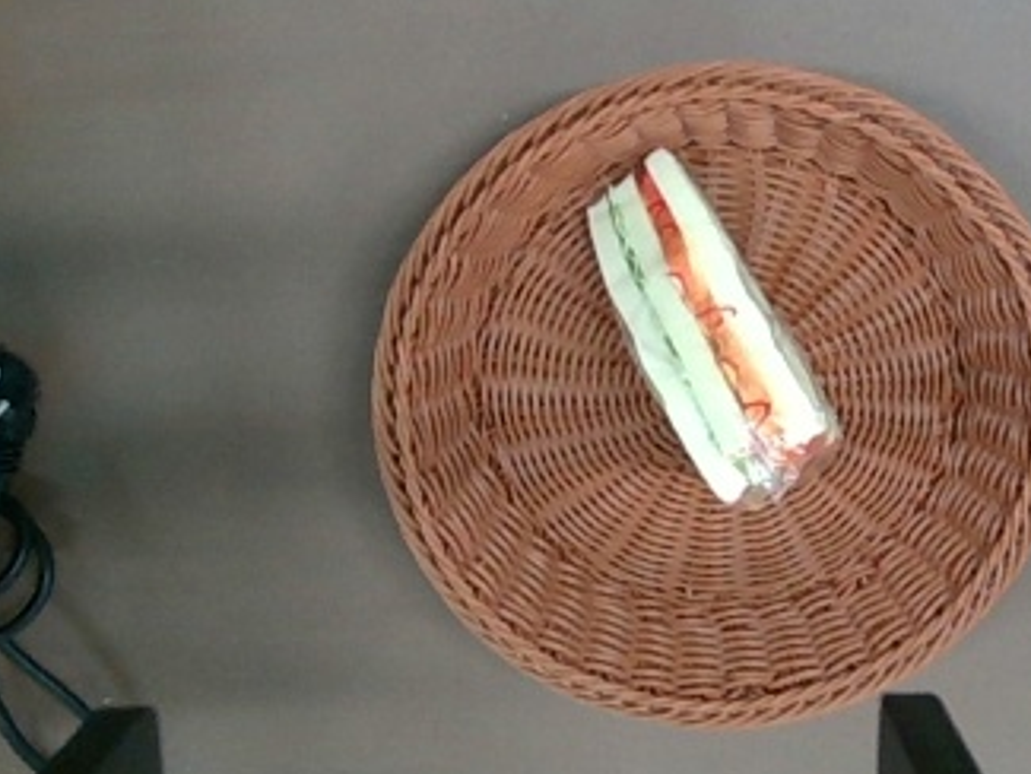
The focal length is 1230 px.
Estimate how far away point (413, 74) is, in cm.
53.1
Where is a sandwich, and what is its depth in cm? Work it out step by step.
Location: (709, 325)
Edge pixels: (642, 363), (764, 295)
Size in pixels = √((764 − 642)² + (363 − 295)²) = 140 px
Physical size ≈ 5.4 cm
Distance from the camera = focal length × physical size ÷ size in pixels = 1230 × 5.4 ÷ 140 = 47.4 cm
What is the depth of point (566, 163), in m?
0.506
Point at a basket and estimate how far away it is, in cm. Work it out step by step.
Location: (515, 559)
Edge pixels: (723, 65), (723, 724)
Size in pixels = 724 − 65 = 659 px
Physical size ≈ 29.1 cm
Distance from the camera = focal length × physical size ÷ size in pixels = 1230 × 29.1 ÷ 659 = 54.3 cm
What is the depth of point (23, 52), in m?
0.526
